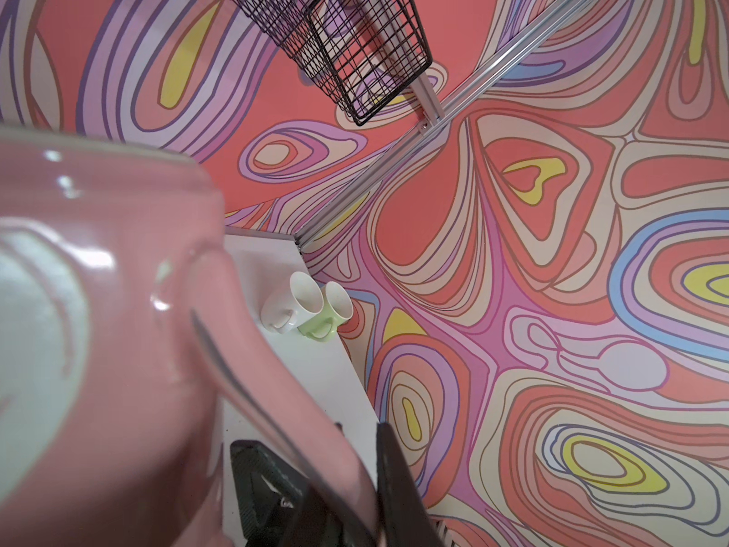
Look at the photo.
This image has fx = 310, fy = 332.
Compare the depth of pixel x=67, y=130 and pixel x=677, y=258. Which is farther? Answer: It's pixel x=677, y=258.
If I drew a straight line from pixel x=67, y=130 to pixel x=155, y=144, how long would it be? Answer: Approximately 9.2cm.
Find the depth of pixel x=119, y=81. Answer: Approximately 34.1cm.
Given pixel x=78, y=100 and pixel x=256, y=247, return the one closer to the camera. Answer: Going with pixel x=78, y=100.
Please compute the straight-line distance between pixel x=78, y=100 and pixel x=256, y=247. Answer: It comes to 36.8cm.
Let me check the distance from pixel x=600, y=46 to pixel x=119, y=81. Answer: About 77.6cm.
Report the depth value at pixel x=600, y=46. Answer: Roughly 56.8cm.
